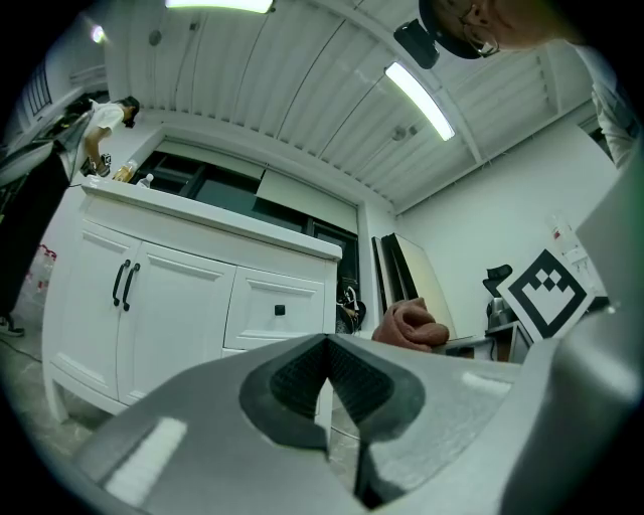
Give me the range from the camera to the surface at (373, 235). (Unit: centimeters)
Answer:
238.0 cm.
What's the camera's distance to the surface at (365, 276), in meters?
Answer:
2.177 m.
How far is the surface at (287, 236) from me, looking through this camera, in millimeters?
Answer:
479 mm.
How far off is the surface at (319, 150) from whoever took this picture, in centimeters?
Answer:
209.7 cm.
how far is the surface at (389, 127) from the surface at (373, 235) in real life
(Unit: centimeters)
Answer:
163.3 cm.
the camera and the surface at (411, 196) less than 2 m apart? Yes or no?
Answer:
No.
